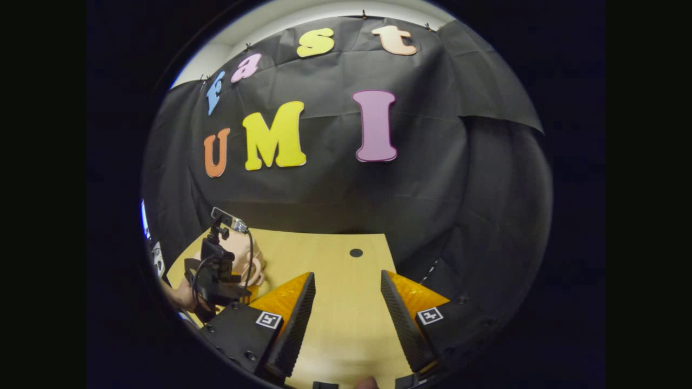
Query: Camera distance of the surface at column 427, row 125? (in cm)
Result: Maybe 60.3 cm.
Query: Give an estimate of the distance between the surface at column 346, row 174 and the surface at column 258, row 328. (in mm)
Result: Just about 716 mm.
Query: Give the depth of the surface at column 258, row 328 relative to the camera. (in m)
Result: That's 0.059 m.
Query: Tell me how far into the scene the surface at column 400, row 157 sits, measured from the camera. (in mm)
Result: The surface at column 400, row 157 sits about 679 mm away.
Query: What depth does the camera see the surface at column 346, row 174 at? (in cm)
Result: About 73.2 cm from the camera.
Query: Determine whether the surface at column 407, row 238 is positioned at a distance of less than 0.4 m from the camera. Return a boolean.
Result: False
